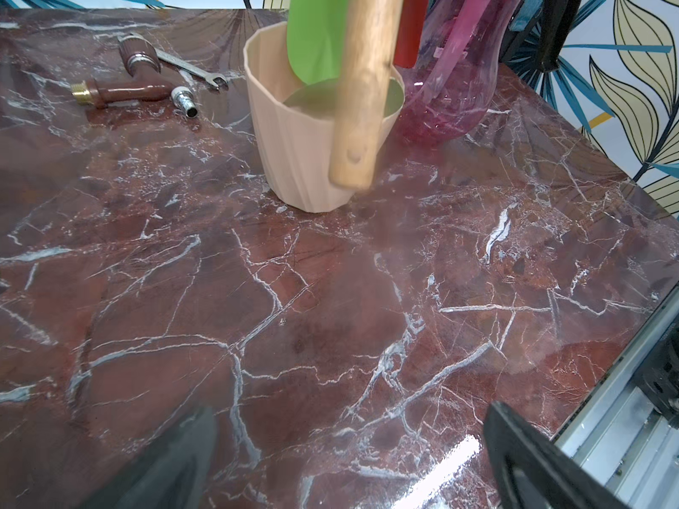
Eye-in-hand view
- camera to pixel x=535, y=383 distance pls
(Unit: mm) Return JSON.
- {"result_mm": 279}
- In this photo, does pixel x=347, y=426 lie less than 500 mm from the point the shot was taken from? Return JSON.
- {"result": true}
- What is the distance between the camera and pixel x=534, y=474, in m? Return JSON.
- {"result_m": 0.070}
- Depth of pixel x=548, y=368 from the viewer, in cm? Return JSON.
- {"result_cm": 29.0}
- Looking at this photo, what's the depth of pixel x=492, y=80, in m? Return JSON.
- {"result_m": 0.354}
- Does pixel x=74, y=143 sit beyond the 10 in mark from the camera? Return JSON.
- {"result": true}
